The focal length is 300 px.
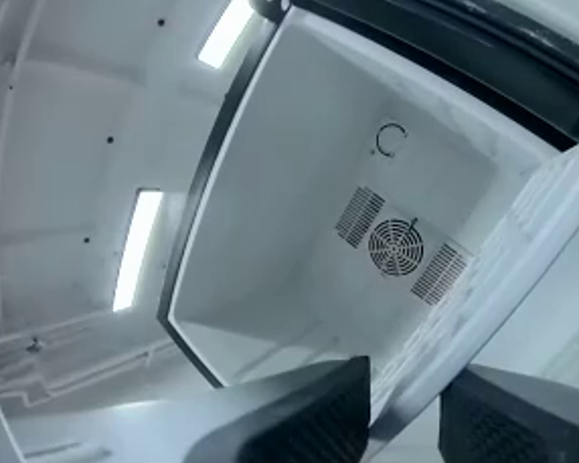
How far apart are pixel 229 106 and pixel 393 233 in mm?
261

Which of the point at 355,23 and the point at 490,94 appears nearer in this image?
the point at 490,94

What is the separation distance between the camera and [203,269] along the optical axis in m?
0.371

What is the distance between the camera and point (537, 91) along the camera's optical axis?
10.3 cm

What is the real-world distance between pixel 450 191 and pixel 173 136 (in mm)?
2715

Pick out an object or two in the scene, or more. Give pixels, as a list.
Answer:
- shelf [513, 251]

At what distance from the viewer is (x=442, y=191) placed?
0.351 meters

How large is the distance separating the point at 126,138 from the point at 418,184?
2593mm

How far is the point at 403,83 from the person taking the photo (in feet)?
0.685

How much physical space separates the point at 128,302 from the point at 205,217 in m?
2.848

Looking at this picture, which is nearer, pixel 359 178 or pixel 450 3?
pixel 450 3

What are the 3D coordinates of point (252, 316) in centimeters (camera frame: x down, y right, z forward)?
(11.8, -5.5, 44.0)

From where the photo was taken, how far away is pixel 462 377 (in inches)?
3.27

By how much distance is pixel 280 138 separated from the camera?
1.032 feet

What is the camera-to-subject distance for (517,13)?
0.325 ft

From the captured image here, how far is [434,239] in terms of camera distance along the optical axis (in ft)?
1.207

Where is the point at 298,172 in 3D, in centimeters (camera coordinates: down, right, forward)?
(-7.0, 0.9, 37.2)

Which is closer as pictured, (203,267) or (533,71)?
(533,71)
